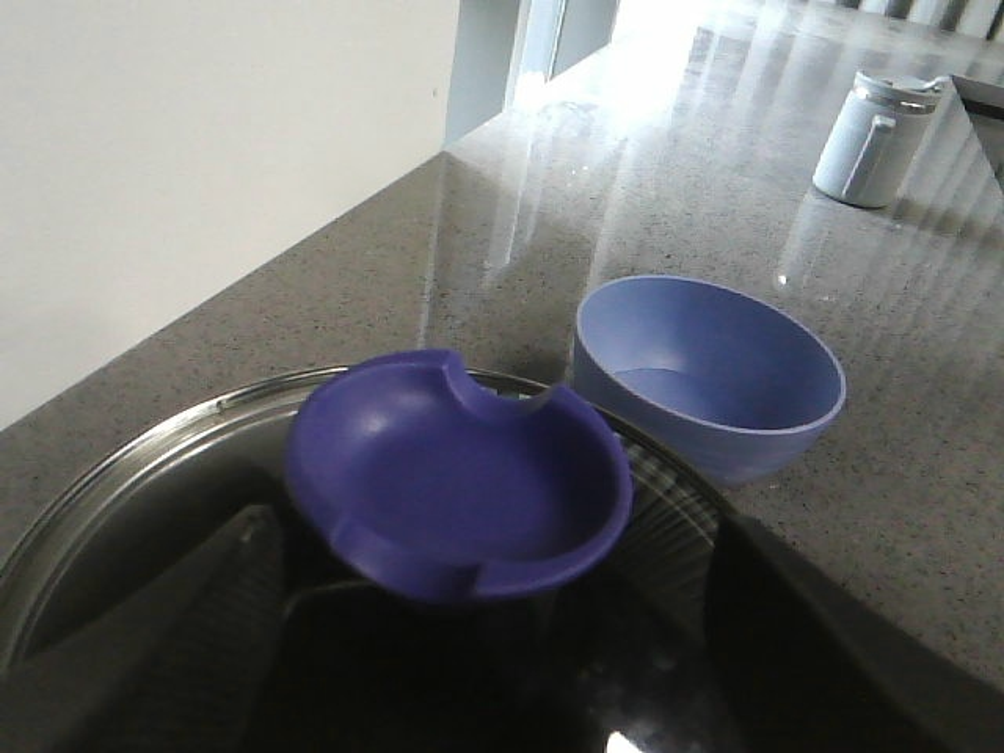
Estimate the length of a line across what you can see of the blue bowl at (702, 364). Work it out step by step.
Actual size ~ 14.7 cm
Edge pixels: (591, 293), (814, 440)
Size in pixels = sqrt((814 - 591)**2 + (440 - 293)**2) = 267 px
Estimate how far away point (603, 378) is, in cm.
39.9
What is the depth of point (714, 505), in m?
0.231
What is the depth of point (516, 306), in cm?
54.9
